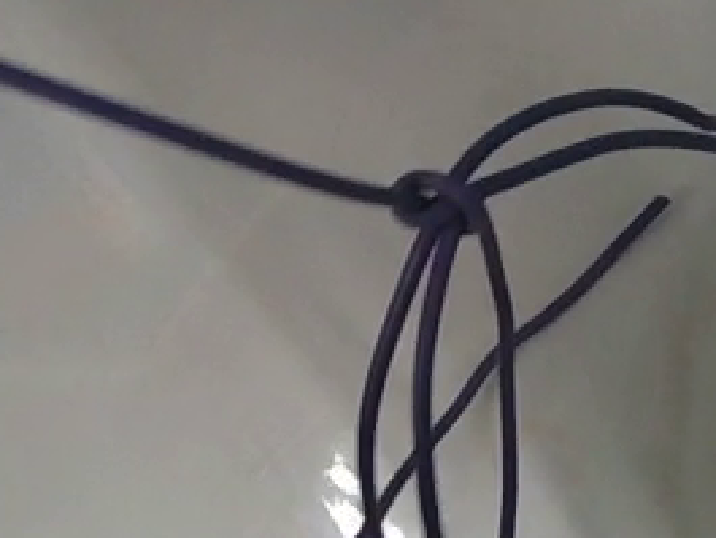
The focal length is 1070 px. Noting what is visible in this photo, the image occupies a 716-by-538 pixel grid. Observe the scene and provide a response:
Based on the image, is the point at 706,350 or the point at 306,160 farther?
the point at 306,160

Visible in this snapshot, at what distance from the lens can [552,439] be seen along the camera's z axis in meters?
0.145

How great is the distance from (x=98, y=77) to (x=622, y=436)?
10.9 centimetres

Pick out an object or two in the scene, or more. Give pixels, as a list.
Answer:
- small knot (436, 198)

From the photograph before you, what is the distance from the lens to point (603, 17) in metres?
0.145

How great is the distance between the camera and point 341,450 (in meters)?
0.160

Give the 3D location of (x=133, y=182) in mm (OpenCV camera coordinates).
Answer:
(-38, -15, 182)

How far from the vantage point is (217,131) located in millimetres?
174

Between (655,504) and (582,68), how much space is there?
0.059 m

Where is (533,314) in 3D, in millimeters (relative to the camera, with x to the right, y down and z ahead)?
(24, 6, 147)

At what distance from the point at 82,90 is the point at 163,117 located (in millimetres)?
18

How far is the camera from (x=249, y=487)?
0.547 ft

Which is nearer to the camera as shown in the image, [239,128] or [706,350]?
[706,350]

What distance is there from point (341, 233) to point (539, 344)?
0.035 metres

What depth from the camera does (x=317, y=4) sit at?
0.167 m

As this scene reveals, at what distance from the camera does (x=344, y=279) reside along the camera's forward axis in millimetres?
162

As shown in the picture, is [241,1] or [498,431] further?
[241,1]

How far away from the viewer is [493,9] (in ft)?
0.502
